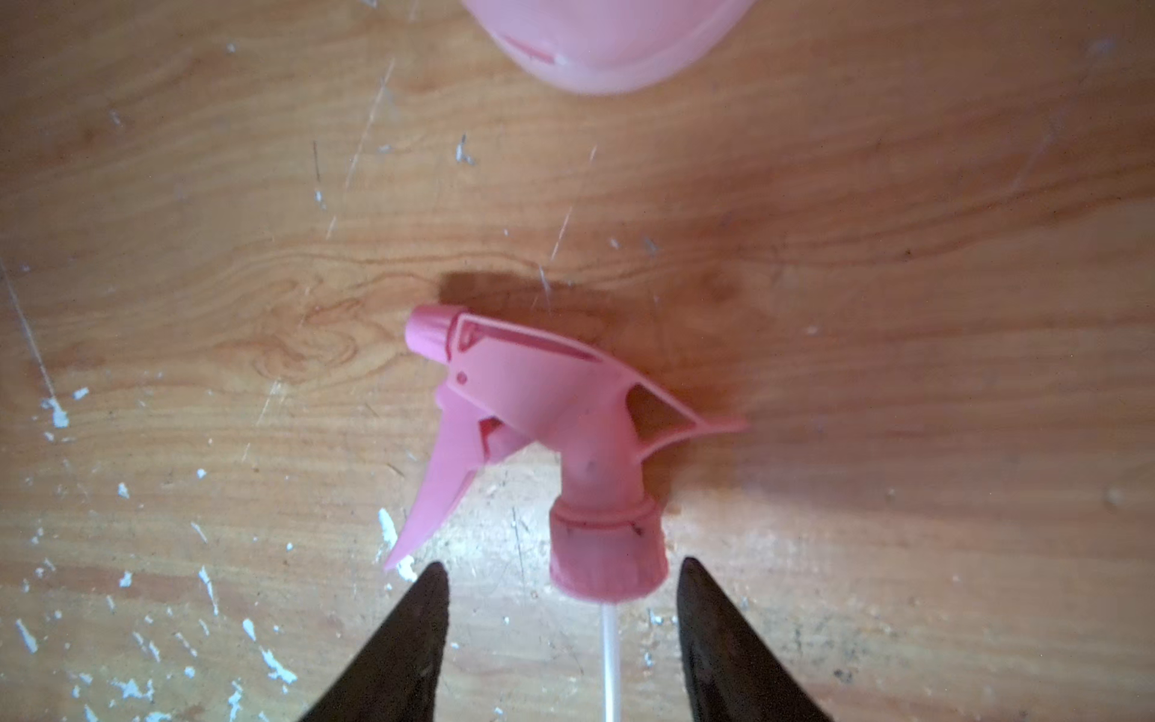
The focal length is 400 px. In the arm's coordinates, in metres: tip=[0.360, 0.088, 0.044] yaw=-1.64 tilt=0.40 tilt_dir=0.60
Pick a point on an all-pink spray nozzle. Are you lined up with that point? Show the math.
All-pink spray nozzle: at (531, 384)
Spot straight below the gripper: (569, 577)
Error right in the image: about -0.013 m
Error up in the image: about 0.041 m
Image right, in the arm's axes = (cos(yaw), sin(yaw)) = (cos(-1.64), sin(-1.64)) = (-0.069, -0.998)
Image up, in the arm's axes = (-sin(yaw), cos(yaw)) = (0.998, -0.069)
Move = error right * image right + error up * image up = -0.013 * (-0.069, -0.998) + 0.041 * (0.998, -0.069) = (0.042, 0.010) m
Target = tip + move = (0.360, 0.088) + (0.042, 0.010) = (0.402, 0.098) m
Length of the move = sqrt(0.042^2 + 0.010^2) = 0.043 m
Lined up (within 0.02 m)? 0.043 >= 0.02, so no
